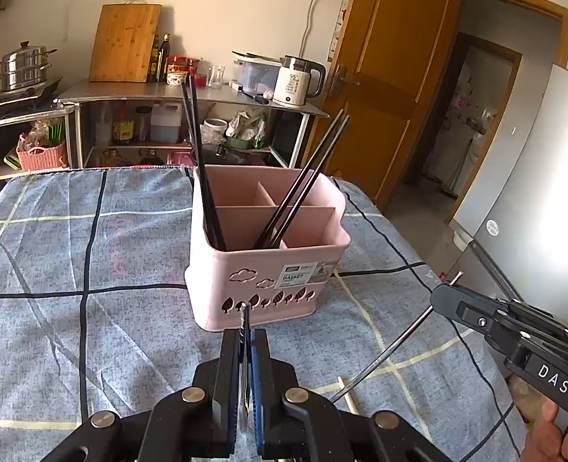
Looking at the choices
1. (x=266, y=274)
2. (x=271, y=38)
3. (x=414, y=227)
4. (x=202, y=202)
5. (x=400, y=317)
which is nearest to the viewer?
(x=202, y=202)

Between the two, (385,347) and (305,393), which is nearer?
(305,393)

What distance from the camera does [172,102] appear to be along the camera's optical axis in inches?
51.31

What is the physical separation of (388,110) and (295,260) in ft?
5.286

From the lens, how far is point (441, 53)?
139.2cm

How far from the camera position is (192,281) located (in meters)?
0.319

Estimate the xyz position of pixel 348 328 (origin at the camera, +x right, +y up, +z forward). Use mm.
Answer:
(81, -117, 337)

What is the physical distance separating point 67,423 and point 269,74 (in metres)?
1.501

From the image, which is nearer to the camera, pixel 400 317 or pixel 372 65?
pixel 400 317

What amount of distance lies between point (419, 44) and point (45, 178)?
1843 millimetres

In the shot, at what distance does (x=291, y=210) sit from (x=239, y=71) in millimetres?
1371

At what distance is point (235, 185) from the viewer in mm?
298

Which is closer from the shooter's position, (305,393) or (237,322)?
(305,393)

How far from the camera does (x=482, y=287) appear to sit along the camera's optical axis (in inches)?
33.73

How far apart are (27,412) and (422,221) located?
2.861m

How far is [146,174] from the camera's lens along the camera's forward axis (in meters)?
0.492

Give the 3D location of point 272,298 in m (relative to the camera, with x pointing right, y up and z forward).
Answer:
(-0.011, -0.070, 0.298)

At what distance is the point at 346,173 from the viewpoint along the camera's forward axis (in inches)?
68.89

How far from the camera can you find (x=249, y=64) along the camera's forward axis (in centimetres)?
125.7

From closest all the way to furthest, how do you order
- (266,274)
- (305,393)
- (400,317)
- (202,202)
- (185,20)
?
(305,393) → (202,202) → (266,274) → (400,317) → (185,20)

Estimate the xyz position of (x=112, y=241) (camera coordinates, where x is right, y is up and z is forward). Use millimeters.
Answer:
(-223, -9, 334)

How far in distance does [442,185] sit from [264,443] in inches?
161.04

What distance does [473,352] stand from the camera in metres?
0.356
